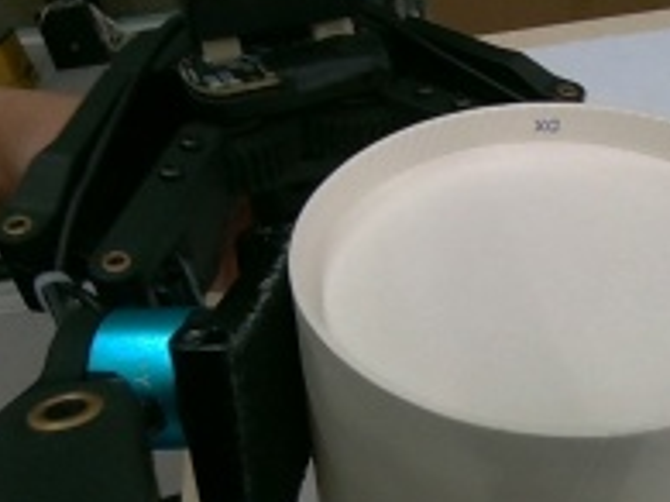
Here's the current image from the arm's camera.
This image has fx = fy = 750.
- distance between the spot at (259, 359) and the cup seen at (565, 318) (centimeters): 3.2
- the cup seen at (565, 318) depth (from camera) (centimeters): 7.3
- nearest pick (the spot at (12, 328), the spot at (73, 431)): spot at (73, 431)
